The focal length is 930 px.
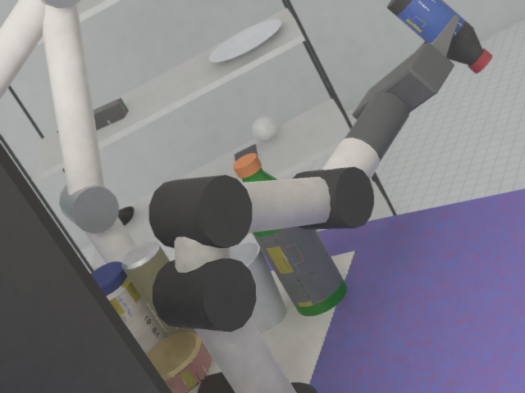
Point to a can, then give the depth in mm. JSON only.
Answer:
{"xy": [180, 361], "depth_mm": 1068}

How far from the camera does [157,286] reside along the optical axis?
33.17 inches

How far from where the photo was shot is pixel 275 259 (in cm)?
105.4

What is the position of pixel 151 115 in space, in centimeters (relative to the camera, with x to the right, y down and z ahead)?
(-26.4, -19.2, 220.4)

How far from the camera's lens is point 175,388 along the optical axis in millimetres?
1065

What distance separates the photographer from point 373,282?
1.085 metres

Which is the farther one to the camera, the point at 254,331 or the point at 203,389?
the point at 203,389

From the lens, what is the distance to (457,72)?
3.820 m

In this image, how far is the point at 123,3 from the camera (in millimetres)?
3744

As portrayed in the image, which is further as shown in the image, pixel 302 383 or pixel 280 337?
pixel 280 337

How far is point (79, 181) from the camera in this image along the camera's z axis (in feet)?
4.019

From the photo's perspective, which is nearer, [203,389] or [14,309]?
[14,309]

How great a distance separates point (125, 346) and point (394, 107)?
1.810 feet

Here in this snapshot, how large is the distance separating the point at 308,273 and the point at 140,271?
20.5cm

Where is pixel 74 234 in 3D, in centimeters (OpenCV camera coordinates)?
(-83.5, 16.9, 411.6)

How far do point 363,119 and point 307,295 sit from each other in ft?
0.696

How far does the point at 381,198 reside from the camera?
2561 mm

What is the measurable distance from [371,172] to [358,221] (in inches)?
2.58
